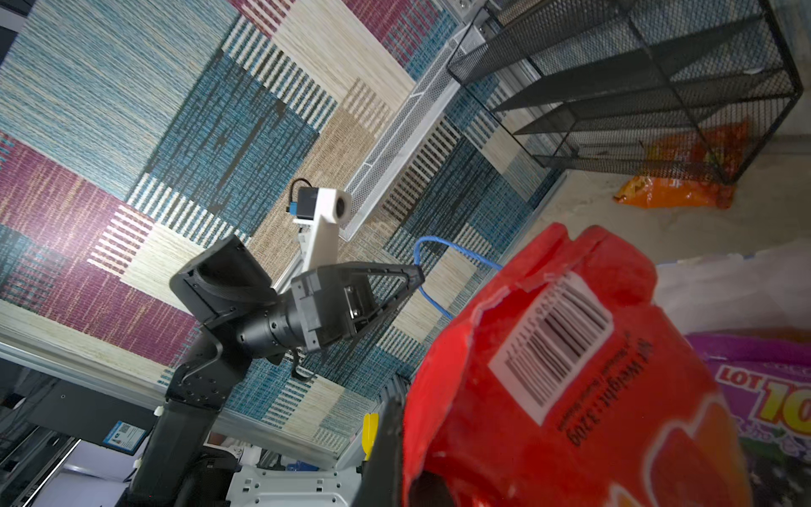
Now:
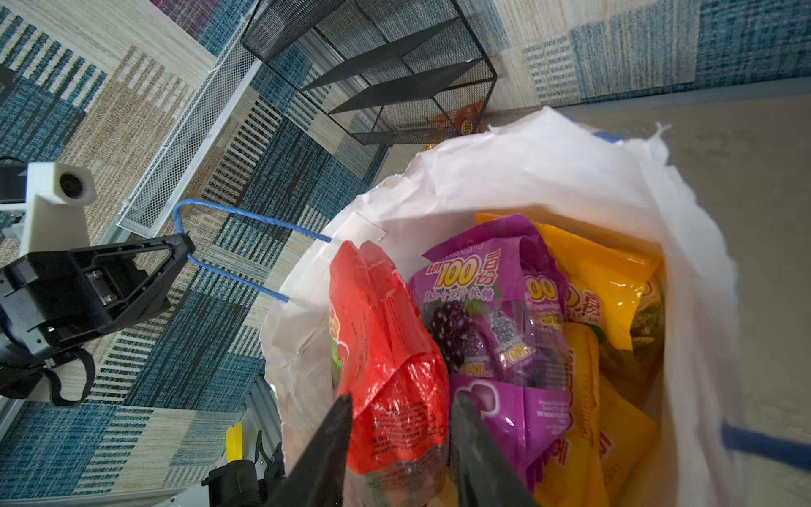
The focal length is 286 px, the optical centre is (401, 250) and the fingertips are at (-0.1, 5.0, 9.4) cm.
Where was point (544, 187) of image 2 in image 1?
out of view
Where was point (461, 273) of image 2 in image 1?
[791, 410]
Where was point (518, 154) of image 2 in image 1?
out of view
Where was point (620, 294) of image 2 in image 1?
out of view
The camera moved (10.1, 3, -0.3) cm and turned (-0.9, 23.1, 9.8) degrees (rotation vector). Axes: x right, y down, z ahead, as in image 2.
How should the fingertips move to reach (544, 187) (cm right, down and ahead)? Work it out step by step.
In image 1: out of view, so can't triangulate
Depth ≈ 19.3 cm
Right of the camera ≈ 9.7 cm
Down from the camera ≈ -4.0 cm
From the fingertips = (right, down, depth) - fingertips = (9.7, -4.0, 19.3) - (-0.1, 5.0, 9.4) = (9.8, -9.0, 9.9) cm
If I closed now, would that point be between the fingertips? no
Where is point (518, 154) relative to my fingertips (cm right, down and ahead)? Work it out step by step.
In image 1: out of view, so can't triangulate
Depth ≈ 17.5 cm
Right of the camera ≈ 7.2 cm
Down from the camera ≈ -5.5 cm
From the fingertips = (right, down, depth) - fingertips = (7.2, -5.5, 17.5) - (-0.1, 5.0, 9.4) = (7.3, -10.5, 8.1) cm
If I closed now, would that point be between the fingertips? no
